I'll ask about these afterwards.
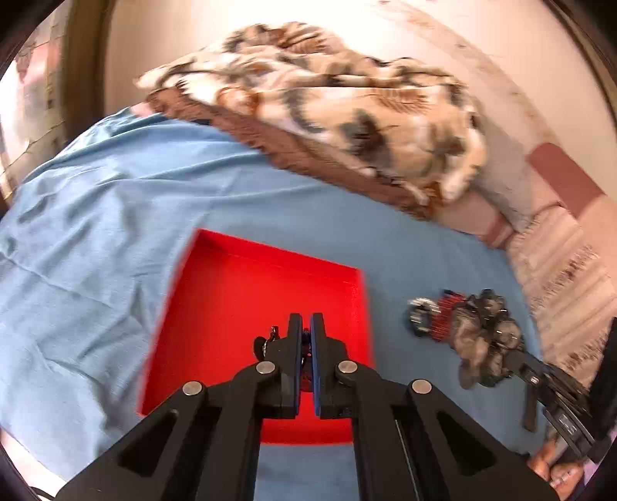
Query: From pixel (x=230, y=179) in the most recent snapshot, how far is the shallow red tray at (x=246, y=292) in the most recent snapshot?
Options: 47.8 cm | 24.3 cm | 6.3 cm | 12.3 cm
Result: 24.3 cm
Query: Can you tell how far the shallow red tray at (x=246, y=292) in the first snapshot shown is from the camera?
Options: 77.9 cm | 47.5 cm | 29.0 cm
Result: 29.0 cm
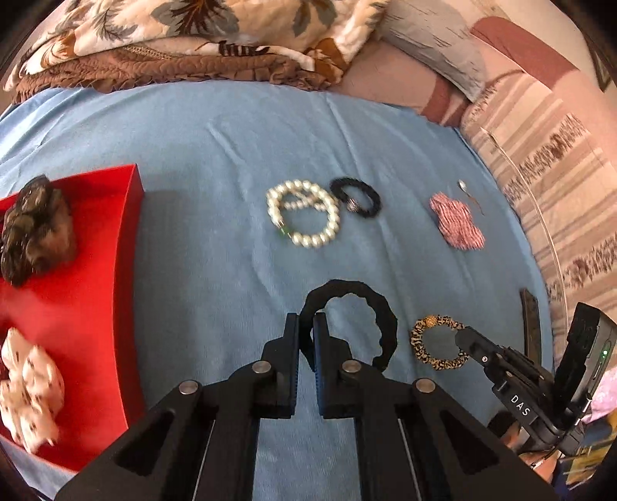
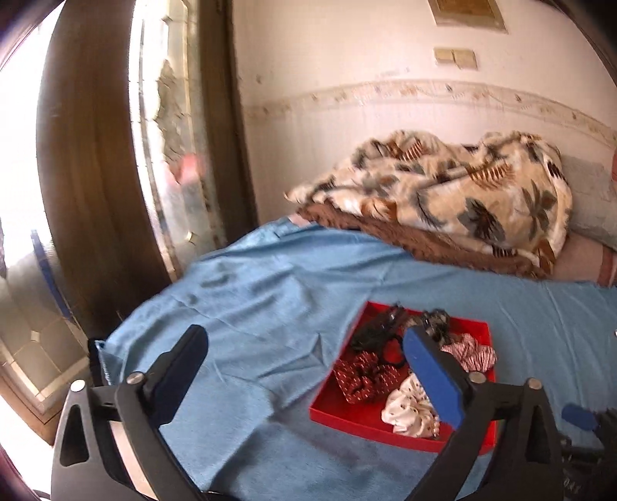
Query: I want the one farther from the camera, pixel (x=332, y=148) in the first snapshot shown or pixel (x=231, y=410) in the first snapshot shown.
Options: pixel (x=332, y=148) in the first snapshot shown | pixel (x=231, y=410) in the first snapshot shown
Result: pixel (x=332, y=148) in the first snapshot shown
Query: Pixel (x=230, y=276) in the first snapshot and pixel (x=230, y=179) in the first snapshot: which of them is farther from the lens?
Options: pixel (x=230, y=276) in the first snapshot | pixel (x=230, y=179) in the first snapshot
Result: pixel (x=230, y=179) in the first snapshot
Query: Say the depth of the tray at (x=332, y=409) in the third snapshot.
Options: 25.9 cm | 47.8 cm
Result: 25.9 cm
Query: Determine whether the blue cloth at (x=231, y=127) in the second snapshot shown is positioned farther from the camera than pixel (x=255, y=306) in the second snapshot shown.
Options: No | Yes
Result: Yes
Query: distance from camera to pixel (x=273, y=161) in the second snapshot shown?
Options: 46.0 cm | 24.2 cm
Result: 24.2 cm
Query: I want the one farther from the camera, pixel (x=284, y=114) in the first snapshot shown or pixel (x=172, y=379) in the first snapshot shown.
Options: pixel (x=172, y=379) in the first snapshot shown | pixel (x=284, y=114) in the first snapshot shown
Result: pixel (x=284, y=114) in the first snapshot shown
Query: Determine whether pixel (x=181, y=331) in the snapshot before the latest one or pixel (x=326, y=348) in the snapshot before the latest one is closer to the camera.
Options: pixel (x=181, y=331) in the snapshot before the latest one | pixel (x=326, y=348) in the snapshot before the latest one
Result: pixel (x=326, y=348) in the snapshot before the latest one
